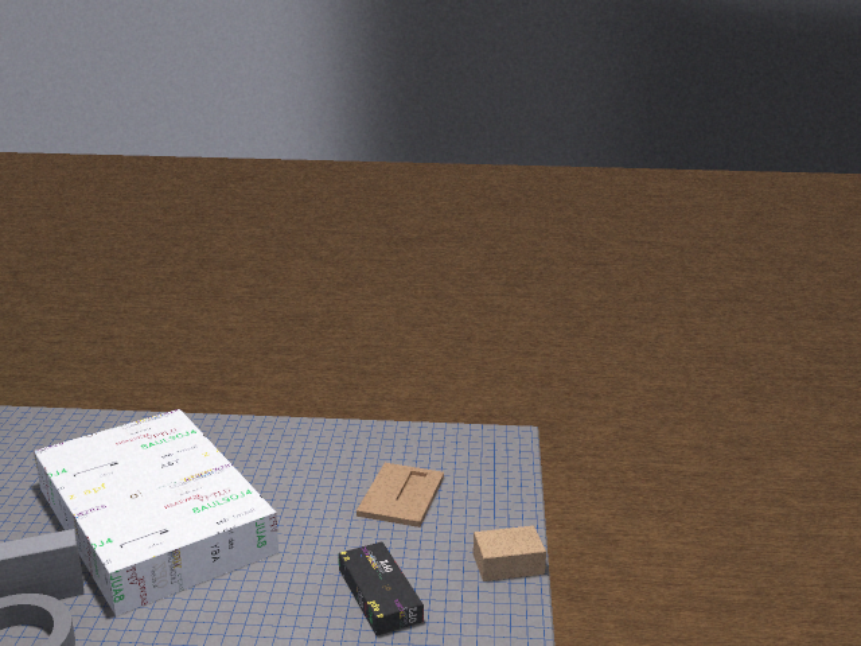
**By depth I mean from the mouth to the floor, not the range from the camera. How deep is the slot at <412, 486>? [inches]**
0.2

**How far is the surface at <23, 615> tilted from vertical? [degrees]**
0

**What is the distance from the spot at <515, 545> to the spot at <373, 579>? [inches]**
5.9

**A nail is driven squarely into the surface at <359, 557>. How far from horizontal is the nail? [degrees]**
90

